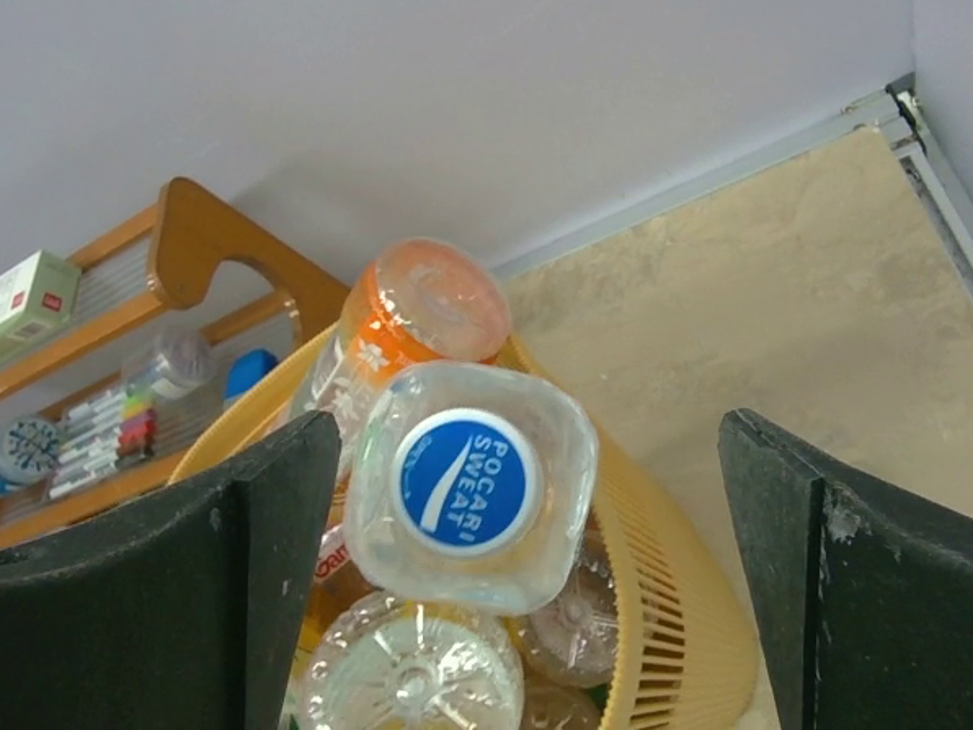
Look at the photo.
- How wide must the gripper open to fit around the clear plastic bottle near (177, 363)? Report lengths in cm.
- About 6.5 cm, judging by the image.
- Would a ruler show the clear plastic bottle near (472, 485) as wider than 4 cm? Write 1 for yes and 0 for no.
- 1
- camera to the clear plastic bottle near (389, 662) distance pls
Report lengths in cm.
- I'd estimate 20.2 cm.
